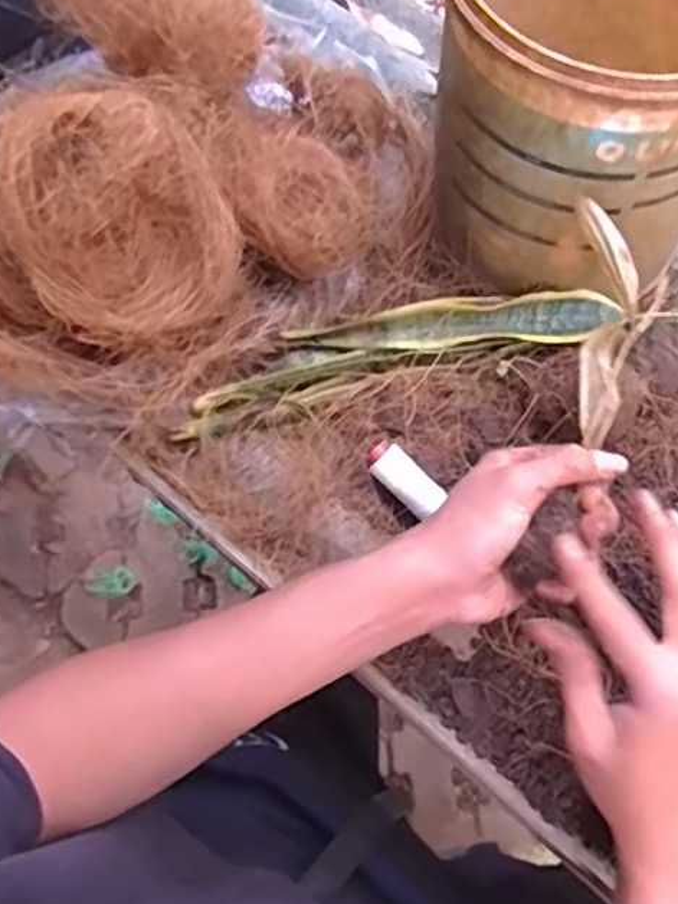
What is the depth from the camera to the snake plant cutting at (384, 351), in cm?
49.0
